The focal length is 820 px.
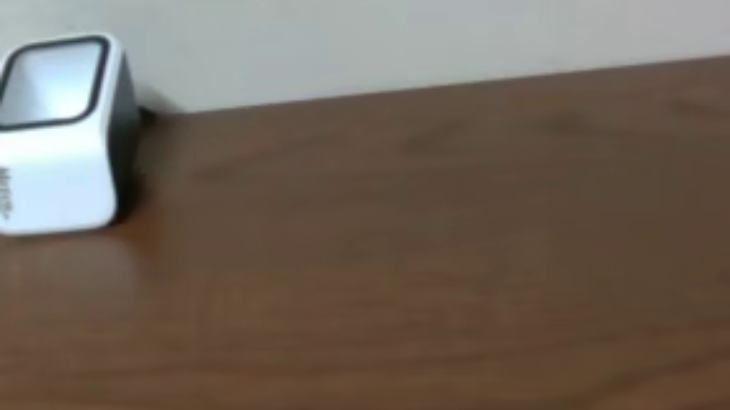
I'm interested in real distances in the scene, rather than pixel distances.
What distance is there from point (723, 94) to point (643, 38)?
6.5 cm

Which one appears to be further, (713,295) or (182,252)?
(182,252)

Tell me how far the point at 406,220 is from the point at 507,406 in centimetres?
14.9

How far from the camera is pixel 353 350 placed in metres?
0.37

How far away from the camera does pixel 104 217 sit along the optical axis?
468 millimetres

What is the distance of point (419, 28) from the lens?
1.875 ft

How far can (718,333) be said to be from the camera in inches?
14.21

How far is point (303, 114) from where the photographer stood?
594 millimetres

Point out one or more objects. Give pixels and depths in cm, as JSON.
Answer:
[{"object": "scanner", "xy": [54, 137], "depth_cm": 44.0}]

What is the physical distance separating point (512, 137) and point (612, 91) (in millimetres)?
89

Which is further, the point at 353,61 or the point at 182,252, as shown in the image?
the point at 353,61

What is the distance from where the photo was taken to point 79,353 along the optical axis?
0.38 metres

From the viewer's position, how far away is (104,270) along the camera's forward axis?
0.44 meters

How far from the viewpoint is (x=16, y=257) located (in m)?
0.46

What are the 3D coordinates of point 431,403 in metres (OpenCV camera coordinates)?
(0.026, 0.081, 0.336)

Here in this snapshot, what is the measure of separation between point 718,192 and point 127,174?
33.5cm

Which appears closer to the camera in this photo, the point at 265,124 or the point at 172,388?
the point at 172,388

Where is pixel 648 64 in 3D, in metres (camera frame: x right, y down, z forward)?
(0.188, -0.095, 0.592)
